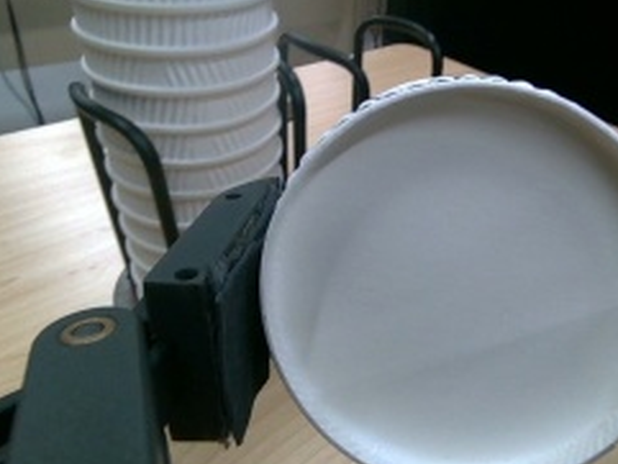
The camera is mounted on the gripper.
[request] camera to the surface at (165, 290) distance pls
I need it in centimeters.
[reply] Approximately 7.5cm.
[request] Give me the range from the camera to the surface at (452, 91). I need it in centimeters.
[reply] Around 7.7cm.
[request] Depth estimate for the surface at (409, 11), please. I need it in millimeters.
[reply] It's 1531mm away.
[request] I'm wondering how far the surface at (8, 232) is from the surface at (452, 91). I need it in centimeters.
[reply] Around 36.7cm, point to point.
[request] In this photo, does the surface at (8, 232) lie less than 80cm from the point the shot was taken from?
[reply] yes
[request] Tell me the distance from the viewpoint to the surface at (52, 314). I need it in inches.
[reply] The depth is 12.6in.
